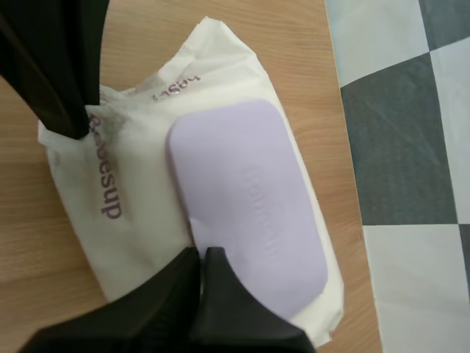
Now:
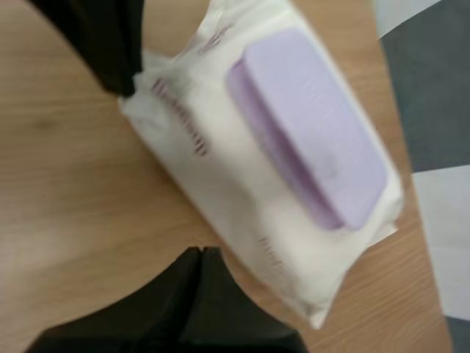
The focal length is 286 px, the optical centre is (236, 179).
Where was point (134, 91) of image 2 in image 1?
moved
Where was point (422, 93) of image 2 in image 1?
[376, 148]
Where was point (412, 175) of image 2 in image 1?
[363, 227]
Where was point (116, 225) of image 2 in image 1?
[11, 302]
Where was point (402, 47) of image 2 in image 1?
[359, 100]
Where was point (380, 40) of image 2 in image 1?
[340, 89]
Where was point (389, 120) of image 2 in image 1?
[344, 171]
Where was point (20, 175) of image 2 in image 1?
out of view
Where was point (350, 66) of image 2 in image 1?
[310, 113]
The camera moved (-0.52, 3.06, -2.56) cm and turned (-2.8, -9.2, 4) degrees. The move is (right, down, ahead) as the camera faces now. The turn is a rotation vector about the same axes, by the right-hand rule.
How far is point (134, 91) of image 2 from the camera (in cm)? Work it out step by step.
Match in image 1: it moved, so can't triangulate
Depth: about 17.3 cm
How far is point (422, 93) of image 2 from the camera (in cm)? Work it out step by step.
Match in image 1: (376, 148)
Lens distortion: small
With the camera's turn undone = (376, 148) rotated by (2.8, 9.2, -4) degrees = (436, 117)
Parallax in y = 117 - 93 = 24 px
Pixels from centre = 117 - 179 = -62 px
Depth = (focal length * move down - pixels from centre * move ahead) / parallax = (286 * 3.06 - (-62) * (-2.56)) / 24 = (875.16 - 158.72) / 24 = 716.44 / 24 = 29.9 cm
